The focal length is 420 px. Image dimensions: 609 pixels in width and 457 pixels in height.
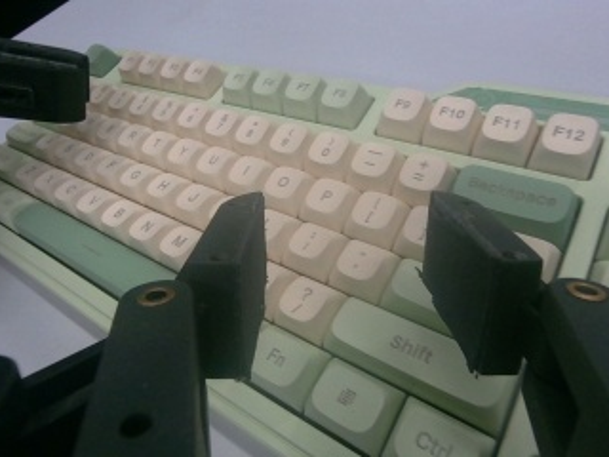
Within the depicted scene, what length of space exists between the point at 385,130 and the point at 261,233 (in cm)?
8.4

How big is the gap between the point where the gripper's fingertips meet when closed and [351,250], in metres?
0.019

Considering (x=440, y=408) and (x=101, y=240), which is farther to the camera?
(x=101, y=240)

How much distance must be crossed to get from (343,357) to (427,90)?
0.519 ft

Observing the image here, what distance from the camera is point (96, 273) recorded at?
15.9 cm

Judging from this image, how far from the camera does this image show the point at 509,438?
96 mm

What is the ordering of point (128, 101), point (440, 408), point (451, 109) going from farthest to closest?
point (128, 101), point (451, 109), point (440, 408)

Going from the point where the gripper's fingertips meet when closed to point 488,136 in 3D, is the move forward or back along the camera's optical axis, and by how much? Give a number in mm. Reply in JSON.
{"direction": "forward", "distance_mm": 24}

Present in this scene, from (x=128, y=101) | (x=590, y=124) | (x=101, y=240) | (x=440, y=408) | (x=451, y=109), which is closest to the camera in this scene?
(x=440, y=408)

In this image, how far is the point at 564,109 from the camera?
142 millimetres

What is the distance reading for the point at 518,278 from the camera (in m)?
0.072

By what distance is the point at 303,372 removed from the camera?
11.3cm

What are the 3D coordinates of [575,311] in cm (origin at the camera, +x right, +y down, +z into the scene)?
(4.3, 1.3, 6.5)

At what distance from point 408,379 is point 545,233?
58 mm

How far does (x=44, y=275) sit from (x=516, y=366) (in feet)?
0.589

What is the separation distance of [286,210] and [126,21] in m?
0.333

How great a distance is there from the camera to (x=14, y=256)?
0.190 metres

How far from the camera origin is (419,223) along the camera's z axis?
0.130m

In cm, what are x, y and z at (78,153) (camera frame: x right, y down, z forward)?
(-11.2, -3.7, 20.8)

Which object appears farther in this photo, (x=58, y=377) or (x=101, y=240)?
(x=101, y=240)

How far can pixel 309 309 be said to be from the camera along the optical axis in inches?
4.84

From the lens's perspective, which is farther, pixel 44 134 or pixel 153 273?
pixel 44 134

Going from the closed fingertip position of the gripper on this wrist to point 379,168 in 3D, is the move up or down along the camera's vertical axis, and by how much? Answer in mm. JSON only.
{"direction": "up", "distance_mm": 27}

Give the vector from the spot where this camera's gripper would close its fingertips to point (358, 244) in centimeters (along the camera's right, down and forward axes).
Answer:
(0.5, -0.1, 2.0)

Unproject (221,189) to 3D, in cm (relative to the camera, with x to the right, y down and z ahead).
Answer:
(-3.4, -1.6, 17.1)

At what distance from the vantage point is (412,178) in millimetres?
138

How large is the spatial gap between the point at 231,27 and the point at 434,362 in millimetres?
304
